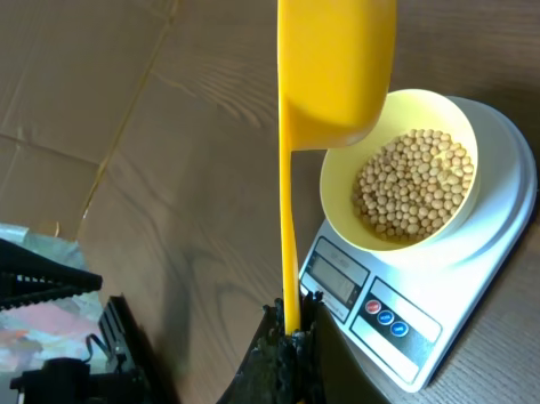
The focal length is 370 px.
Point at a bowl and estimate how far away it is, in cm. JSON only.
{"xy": [418, 108], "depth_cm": 27.3}
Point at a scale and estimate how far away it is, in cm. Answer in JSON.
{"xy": [400, 306], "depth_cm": 29.4}
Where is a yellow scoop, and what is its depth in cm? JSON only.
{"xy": [324, 69], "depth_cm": 10.5}
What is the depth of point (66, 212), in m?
0.92
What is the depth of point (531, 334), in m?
0.25
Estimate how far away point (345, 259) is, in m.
0.34
